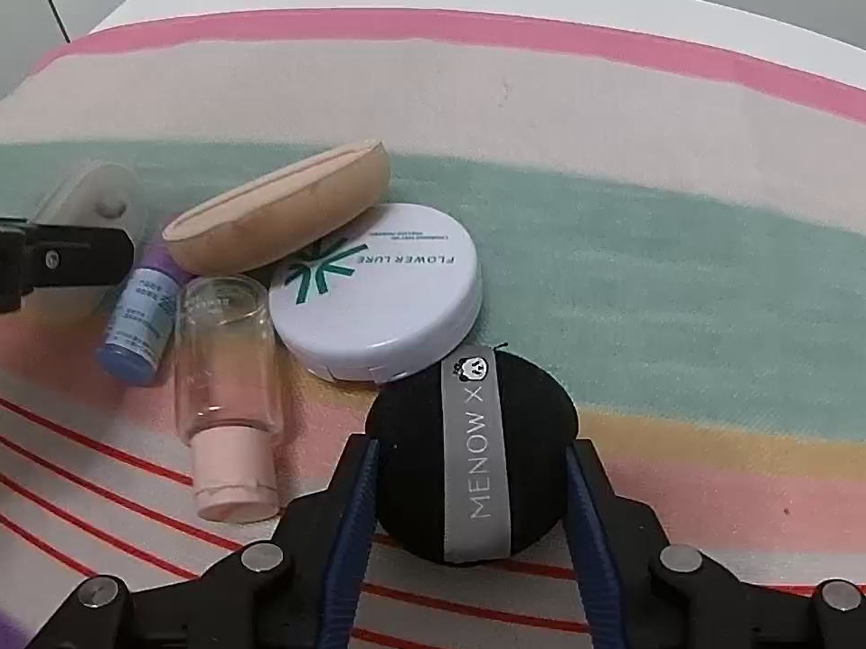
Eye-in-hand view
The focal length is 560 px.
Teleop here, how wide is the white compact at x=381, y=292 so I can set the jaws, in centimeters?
I'd estimate 5.3 cm.
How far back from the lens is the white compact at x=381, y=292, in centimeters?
About 13.4 cm from the camera.
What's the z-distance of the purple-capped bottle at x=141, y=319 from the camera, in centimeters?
Its depth is about 14.1 cm.
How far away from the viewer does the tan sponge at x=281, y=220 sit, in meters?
0.133 m from the camera.
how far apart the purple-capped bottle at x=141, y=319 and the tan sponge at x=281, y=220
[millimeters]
The distance is about 54 mm.
